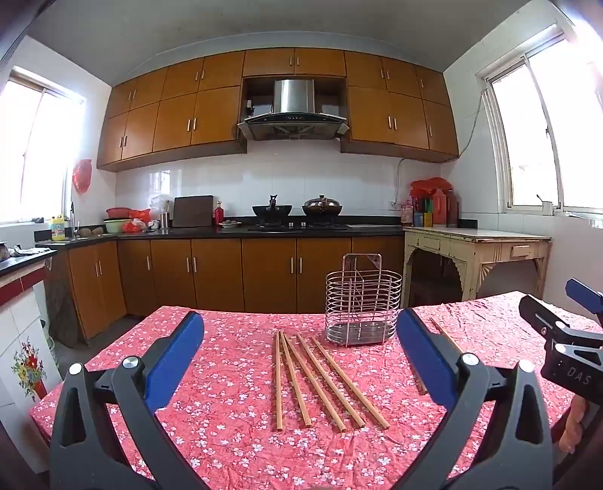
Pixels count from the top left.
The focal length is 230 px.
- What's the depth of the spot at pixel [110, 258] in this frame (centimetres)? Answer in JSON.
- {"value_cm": 138.7}
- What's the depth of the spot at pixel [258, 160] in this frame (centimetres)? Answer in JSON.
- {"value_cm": 199.3}
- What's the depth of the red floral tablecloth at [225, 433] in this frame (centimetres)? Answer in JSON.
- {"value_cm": 19.0}
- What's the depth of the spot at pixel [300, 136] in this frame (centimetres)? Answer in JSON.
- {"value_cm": 188.6}
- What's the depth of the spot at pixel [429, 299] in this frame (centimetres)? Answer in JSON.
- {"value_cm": 115.9}
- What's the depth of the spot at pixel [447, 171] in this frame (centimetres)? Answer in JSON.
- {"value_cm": 193.3}
